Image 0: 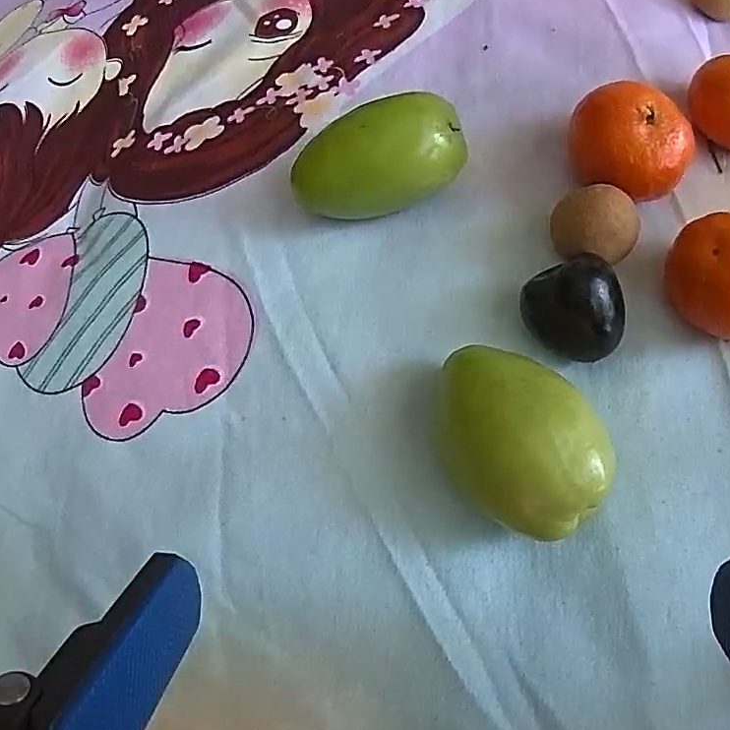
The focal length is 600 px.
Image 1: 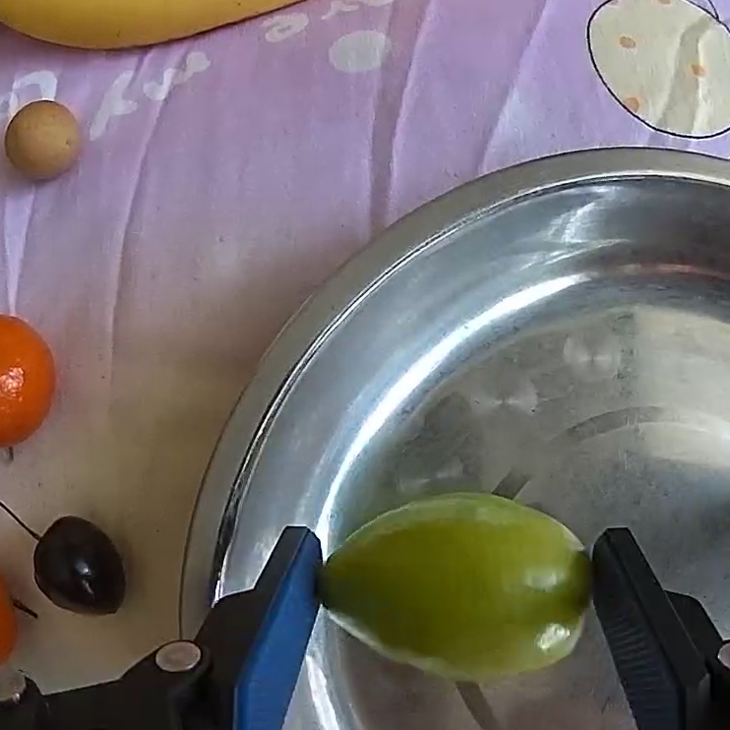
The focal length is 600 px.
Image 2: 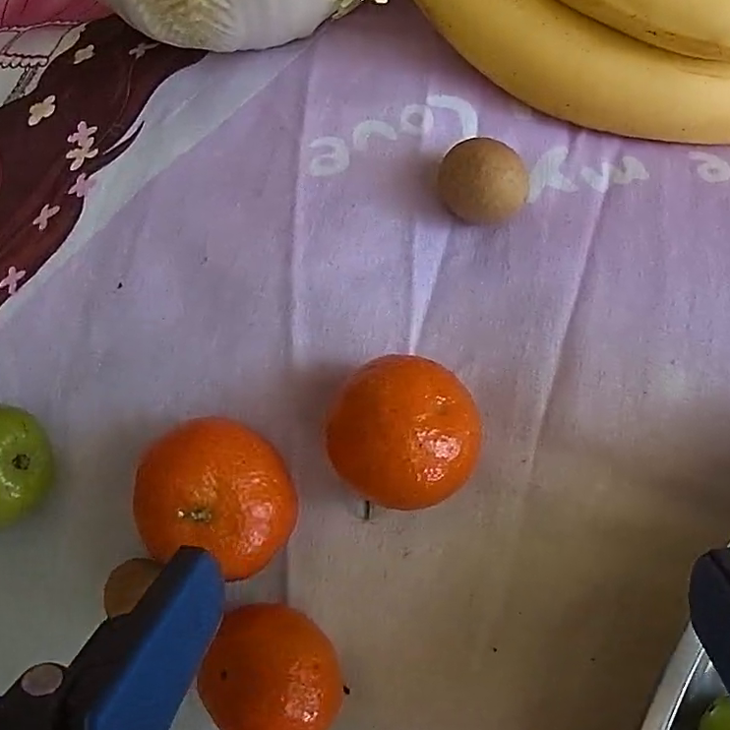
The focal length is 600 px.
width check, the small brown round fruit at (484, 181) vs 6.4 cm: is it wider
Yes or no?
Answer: no
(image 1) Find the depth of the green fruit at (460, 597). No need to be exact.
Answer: About 10 cm.
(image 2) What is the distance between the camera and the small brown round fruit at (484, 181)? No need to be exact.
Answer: Looks like 15 cm.
